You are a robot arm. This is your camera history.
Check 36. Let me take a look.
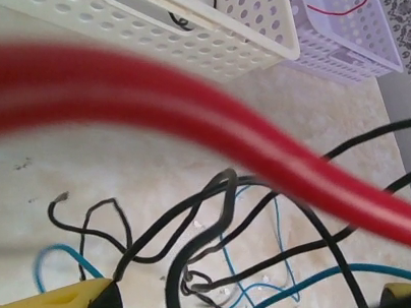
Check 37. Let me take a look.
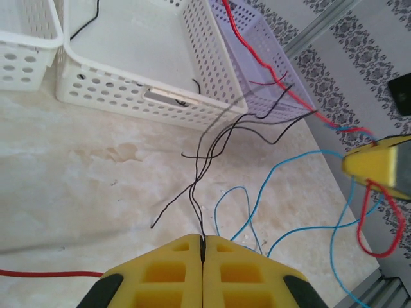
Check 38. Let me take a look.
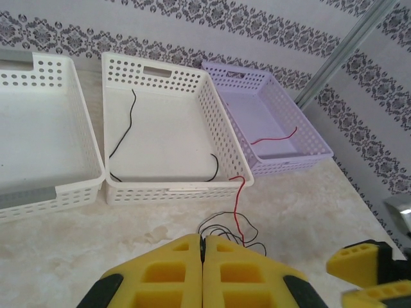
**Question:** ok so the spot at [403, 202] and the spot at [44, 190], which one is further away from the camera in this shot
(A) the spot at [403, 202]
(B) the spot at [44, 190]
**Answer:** B

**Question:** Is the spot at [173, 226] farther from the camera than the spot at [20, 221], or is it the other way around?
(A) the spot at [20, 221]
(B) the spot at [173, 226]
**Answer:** B

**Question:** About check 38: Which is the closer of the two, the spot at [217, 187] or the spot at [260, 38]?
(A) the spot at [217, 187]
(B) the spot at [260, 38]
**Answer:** A

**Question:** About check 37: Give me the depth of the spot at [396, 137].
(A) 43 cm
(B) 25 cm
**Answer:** B

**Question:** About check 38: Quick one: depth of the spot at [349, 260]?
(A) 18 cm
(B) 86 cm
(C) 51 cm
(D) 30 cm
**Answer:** D

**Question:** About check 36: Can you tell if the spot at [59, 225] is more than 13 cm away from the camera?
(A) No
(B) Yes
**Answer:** B

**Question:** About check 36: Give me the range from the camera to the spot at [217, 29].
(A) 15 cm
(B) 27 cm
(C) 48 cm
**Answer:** B

